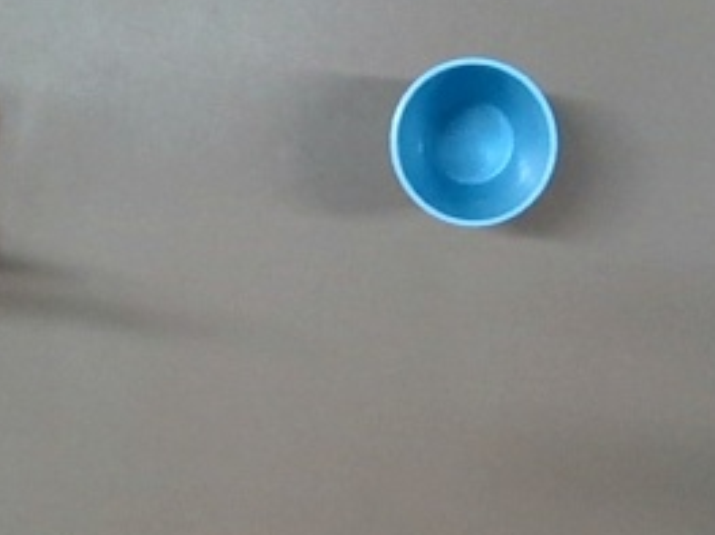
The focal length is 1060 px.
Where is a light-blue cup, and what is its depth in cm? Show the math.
Location: (474, 128)
Edges: (475, 58), (475, 226)
Size in pixels = 226 - 58 = 168 px
True size ~ 8.5 cm
Distance = focal length * true size / size in pixels = 1060 * 8.5 / 168 = 53.6 cm
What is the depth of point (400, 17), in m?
0.59
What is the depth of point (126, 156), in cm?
61.3
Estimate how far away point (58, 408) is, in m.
0.64
